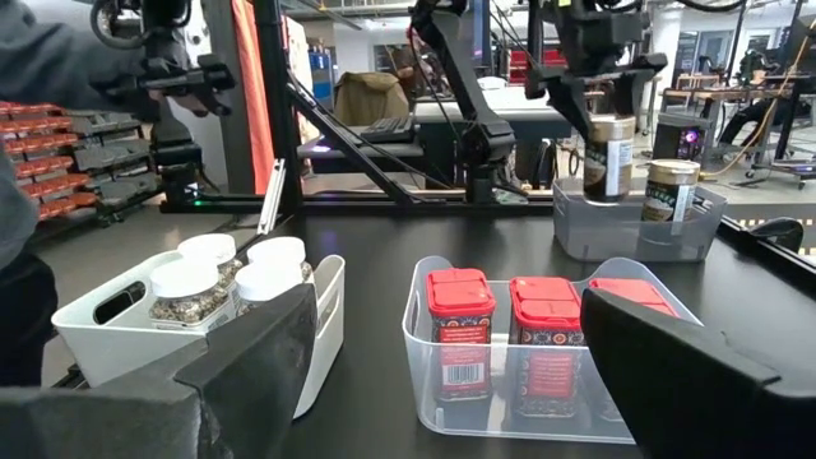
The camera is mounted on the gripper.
The red boxy spice container located at (460, 295), left of the hand or right of it? Right.
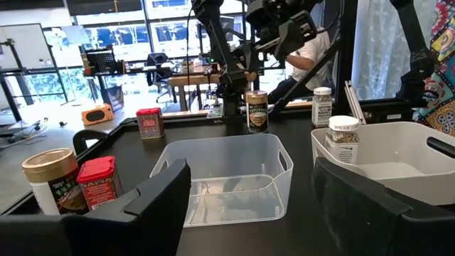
The white-lidded spice jar located at (342, 137), left of the hand or right of it? Right.
